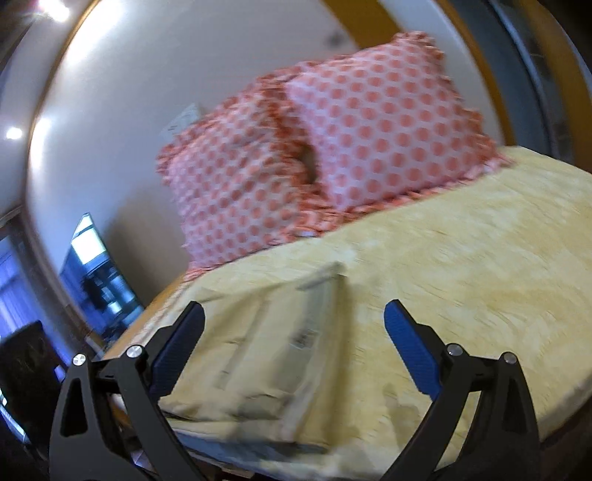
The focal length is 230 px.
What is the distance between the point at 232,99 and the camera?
554 millimetres

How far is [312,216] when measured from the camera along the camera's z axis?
1.615 feet

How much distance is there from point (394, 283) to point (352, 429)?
6.07 inches

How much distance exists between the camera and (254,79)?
519 millimetres

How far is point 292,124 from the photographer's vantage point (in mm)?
523

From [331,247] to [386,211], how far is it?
0.130m

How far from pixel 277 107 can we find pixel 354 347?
56.5 cm

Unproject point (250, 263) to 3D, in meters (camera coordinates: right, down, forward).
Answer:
(-0.100, 0.045, 0.491)

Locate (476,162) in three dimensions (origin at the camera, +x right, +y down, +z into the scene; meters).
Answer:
(0.348, -0.156, 0.317)

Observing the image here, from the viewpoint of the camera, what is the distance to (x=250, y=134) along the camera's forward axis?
1.690ft

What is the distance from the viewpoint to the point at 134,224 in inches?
33.32

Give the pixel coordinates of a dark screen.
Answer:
(96, 274)

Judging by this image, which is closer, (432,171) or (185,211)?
(432,171)

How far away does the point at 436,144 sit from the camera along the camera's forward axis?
33.3 cm

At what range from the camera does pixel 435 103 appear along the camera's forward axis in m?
0.317

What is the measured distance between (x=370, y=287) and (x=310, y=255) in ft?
0.522

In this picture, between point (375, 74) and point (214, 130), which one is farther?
point (214, 130)

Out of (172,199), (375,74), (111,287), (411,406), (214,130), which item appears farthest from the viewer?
(111,287)
